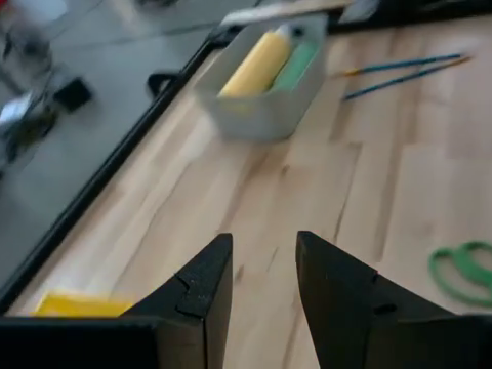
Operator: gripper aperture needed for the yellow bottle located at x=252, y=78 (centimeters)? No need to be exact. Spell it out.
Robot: Five centimetres.
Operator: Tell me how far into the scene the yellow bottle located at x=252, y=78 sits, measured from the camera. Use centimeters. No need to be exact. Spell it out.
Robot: Forty-four centimetres.
